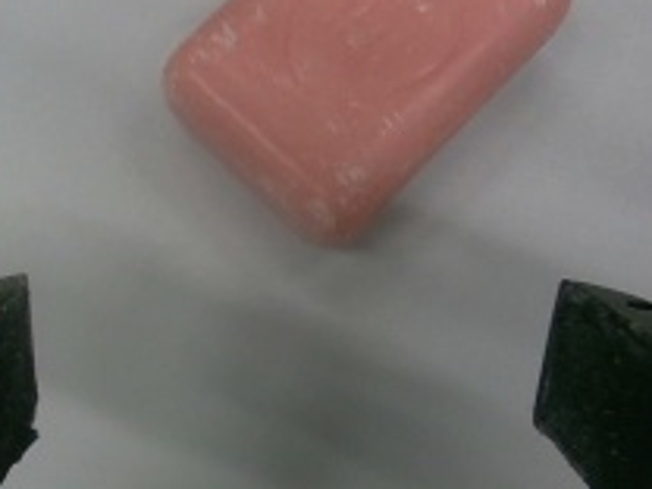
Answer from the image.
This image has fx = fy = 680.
Where along the depth axis is the spot at pixel (x=39, y=36), counting from the camera (cm)?
Around 16.2 centimetres
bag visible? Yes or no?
No
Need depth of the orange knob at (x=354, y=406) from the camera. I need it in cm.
Orange knob not found
Locate a pink soap and estimate the distance from the camera (cm).
(x=368, y=64), 13.8 centimetres
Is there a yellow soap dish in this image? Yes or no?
No
Between the spot at pixel (x=578, y=20) and the spot at pixel (x=421, y=152), how far is it (cm)?
Around 7.0 centimetres
